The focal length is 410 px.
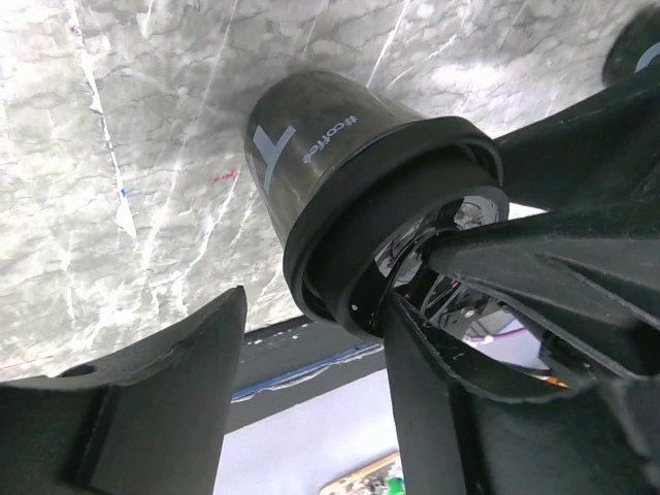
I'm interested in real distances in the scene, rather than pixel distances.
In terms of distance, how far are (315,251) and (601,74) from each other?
0.959 feet

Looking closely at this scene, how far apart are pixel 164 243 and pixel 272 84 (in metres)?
0.099

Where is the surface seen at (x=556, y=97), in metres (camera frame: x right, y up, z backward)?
(0.162, 0.109, -0.284)

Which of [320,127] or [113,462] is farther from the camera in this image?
[320,127]

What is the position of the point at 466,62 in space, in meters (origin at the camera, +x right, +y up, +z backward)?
(0.079, 0.107, -0.228)

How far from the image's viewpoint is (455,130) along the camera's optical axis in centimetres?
12.2

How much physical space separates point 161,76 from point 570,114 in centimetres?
15.7

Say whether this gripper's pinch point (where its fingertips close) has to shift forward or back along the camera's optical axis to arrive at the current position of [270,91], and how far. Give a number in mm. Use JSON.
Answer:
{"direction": "forward", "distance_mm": 33}

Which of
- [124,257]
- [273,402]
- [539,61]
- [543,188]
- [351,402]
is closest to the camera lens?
[543,188]

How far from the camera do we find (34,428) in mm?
48

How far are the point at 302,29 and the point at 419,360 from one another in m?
0.153

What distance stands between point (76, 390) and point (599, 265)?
0.427 feet

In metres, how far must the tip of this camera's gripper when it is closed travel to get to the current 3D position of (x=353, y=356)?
0.242

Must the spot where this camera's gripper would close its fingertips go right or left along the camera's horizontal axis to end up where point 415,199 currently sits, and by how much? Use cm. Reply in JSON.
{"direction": "right", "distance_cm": 3.0}

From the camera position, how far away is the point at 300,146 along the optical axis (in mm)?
138

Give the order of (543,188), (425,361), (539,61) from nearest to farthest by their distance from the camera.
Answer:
(425,361), (543,188), (539,61)

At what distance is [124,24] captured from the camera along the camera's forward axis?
0.147 metres

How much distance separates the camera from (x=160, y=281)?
227mm

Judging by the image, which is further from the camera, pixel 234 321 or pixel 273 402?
pixel 273 402

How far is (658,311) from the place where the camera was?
11.4 cm

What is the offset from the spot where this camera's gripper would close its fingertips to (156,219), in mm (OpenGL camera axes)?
(-81, 33, -53)

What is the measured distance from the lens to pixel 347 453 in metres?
0.547

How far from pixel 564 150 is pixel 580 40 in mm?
170

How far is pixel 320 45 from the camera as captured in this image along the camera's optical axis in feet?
0.605

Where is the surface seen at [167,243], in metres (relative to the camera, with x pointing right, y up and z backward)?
(-0.086, 0.003, -0.214)

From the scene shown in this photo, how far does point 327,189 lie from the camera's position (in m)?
0.117

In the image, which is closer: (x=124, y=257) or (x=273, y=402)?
(x=124, y=257)
